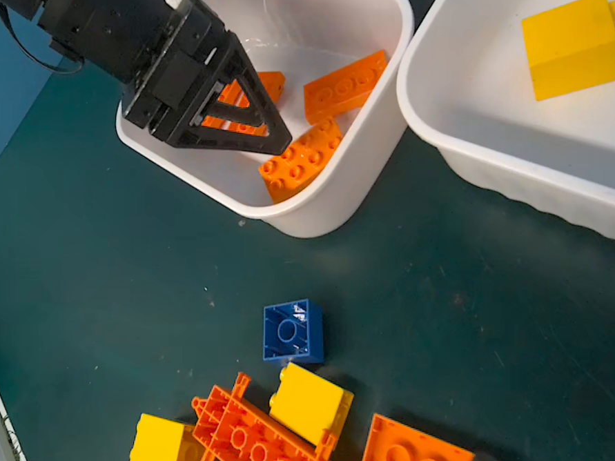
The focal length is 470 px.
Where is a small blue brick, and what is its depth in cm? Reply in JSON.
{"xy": [293, 323], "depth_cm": 28.4}
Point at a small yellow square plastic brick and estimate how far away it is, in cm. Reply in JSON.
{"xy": [578, 38], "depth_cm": 24.3}
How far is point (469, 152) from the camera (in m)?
0.215
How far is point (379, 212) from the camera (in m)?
0.301
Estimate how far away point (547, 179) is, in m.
0.192
